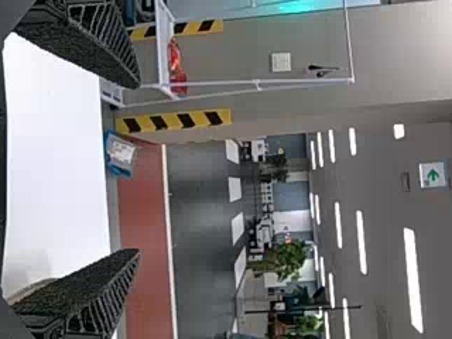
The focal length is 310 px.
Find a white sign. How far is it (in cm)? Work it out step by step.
Location: (434, 178)
Edge pixels: (419, 176), (446, 174)
Size in the image = sqrt((446 - 419)^2 + (176 - 174)^2) = 27 px
Actual size: about 24.5 cm
Depth = focal length * actual size / size in the image = 310 * 24.5 / 27 = 281.3 cm
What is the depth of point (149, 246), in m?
2.49
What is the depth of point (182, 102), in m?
2.05
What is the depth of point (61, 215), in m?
0.40
